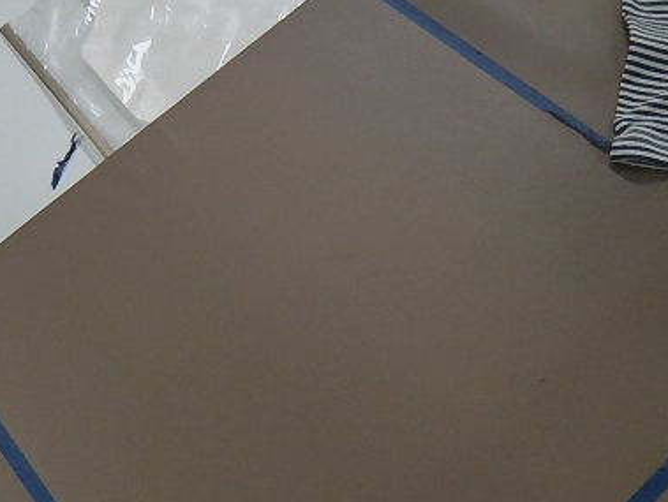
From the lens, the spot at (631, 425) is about 45.1 cm away.
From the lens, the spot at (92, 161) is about 72.0 cm away.
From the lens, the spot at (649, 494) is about 43.4 cm away.
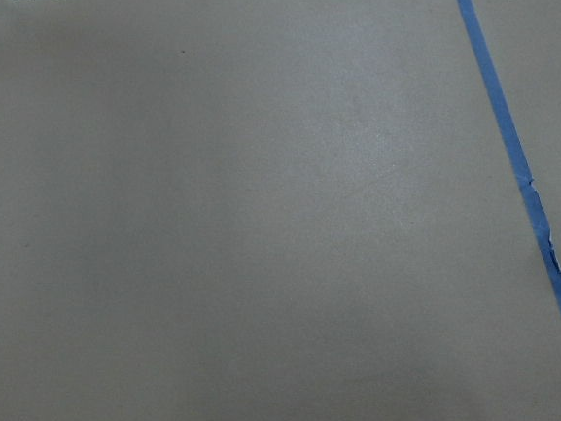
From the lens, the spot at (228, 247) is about 28.6 cm away.
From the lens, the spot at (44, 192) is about 31.2 cm away.
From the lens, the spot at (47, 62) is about 35.2 cm away.
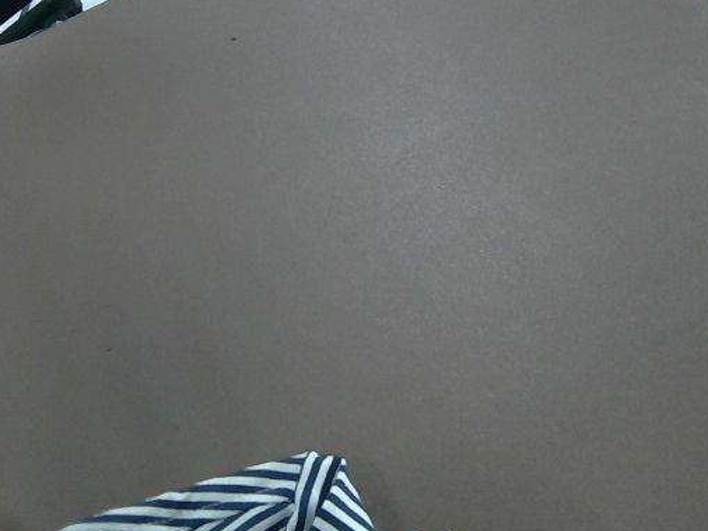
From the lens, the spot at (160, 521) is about 24.5 cm away.
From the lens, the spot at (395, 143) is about 30.3 cm away.
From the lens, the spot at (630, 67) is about 29.4 cm away.
